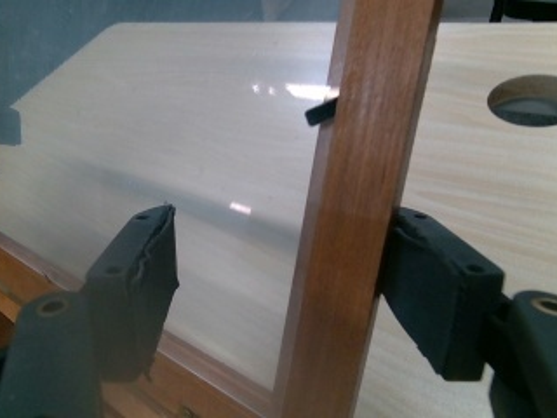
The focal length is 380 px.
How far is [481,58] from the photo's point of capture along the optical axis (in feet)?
0.927

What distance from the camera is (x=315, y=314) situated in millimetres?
88

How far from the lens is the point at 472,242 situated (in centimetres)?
19.7

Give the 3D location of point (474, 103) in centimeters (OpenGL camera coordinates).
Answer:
(12.6, 6.8, -25.6)

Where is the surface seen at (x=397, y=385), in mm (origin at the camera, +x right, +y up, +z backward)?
(50, -75, -166)

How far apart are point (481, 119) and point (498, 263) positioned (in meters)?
0.103

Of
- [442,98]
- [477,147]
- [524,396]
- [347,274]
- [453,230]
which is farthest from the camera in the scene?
[442,98]

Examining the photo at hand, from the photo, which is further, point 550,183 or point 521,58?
point 521,58

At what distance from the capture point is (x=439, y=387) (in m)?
0.162

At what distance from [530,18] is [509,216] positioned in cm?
75.5

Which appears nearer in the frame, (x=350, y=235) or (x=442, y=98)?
(x=350, y=235)

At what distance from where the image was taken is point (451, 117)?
25.4 cm

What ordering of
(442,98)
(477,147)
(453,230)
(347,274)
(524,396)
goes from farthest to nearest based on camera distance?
(442,98)
(477,147)
(453,230)
(347,274)
(524,396)

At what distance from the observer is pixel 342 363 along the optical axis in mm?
86

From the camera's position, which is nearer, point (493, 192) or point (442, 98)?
point (493, 192)

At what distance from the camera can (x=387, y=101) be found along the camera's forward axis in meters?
0.081

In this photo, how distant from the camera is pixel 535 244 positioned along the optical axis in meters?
0.189

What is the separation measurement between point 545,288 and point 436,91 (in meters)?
0.151

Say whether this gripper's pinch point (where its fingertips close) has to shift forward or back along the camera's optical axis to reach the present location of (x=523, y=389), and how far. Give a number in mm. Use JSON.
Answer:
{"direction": "back", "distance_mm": 49}

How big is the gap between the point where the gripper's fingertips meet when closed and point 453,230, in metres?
0.129

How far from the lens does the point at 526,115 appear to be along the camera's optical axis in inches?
9.44

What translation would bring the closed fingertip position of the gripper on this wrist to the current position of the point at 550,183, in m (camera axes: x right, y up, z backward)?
(0.141, 0.019, -0.094)

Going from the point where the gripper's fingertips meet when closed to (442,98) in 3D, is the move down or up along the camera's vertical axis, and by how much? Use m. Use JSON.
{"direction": "up", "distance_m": 0.082}

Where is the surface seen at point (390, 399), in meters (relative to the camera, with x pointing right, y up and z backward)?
(0.047, -0.080, -0.163)

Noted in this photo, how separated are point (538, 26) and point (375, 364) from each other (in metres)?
0.271

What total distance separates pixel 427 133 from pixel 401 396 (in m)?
0.161
